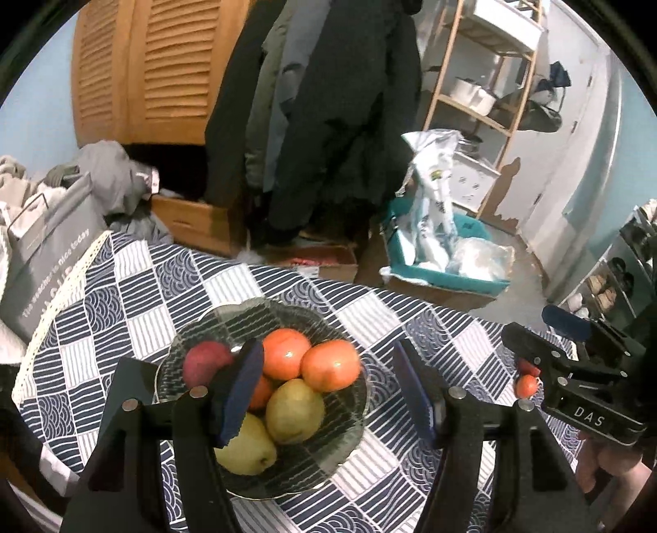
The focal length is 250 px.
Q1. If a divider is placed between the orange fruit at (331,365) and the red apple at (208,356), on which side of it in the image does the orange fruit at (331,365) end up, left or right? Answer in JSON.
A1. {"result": "right"}

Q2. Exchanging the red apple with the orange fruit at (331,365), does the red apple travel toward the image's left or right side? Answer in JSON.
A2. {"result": "right"}

